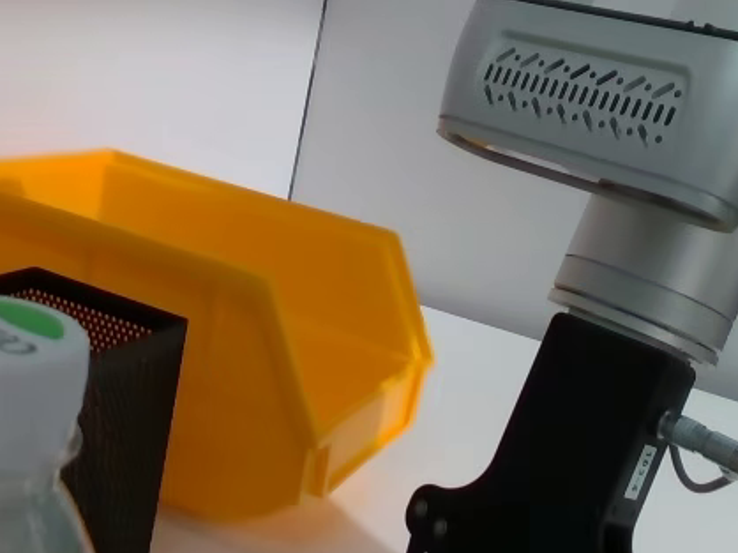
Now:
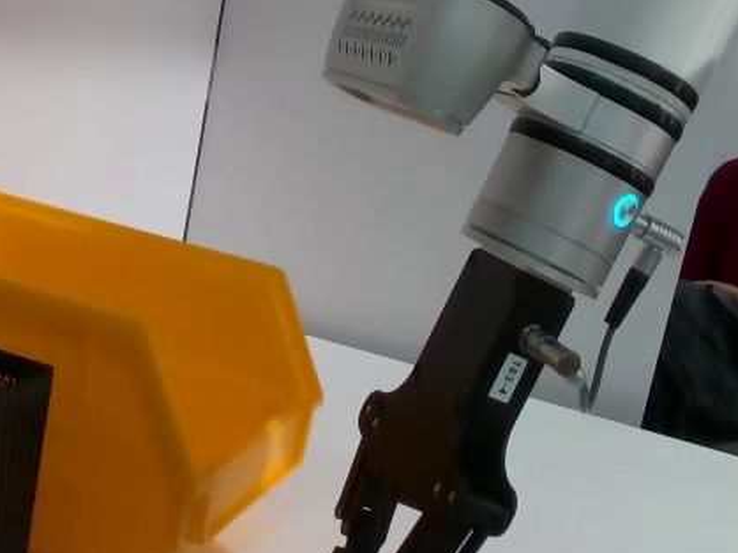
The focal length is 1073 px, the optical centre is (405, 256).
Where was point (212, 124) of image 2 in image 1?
[319, 89]
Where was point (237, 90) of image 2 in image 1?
[344, 56]
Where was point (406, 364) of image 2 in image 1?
[508, 332]
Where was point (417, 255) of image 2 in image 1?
[520, 223]
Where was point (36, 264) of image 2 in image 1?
[157, 222]
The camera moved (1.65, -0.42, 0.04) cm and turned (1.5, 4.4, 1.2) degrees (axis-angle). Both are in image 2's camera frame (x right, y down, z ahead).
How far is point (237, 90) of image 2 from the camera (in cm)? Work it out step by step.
Same point in image 1: (344, 56)
Lens distortion: small
With the camera's turn undone = (344, 56) rotated by (-1.5, -4.4, -1.2) degrees = (257, 86)
Shift in x = 257 - 237 = 20 px
Pixels from centre = 257 - 405 = -148 px
Depth = (focal length * move right - pixels from centre * move ahead) / shift = (1073 * 1.65 - (-148) * 0.04) / 20 = (1770.45 - (-5.92)) / 20 = 1776.37 / 20 = 88.8 cm
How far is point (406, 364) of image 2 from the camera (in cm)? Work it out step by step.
Same point in image 1: (508, 332)
Lens distortion: small
With the camera's turn undone = (508, 332) rotated by (-1.5, -4.4, -1.2) degrees = (427, 359)
Shift in x = 427 - 406 = 21 px
Pixels from centre = 427 - 405 = 22 px
Depth = (focal length * move right - pixels from centre * move ahead) / shift = (1073 * 1.65 - 22 * 0.04) / 21 = (1770.45 - 0.88) / 21 = 1769.57 / 21 = 84.3 cm
